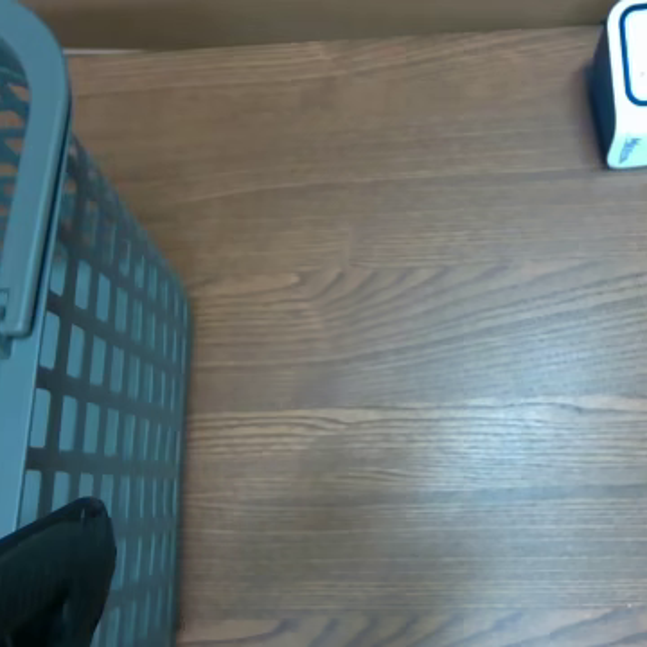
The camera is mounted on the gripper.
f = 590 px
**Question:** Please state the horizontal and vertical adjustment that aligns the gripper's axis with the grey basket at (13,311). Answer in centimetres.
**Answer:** left by 15.5 / down by 2.3

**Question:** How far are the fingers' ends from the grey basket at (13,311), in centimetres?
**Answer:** 20.7

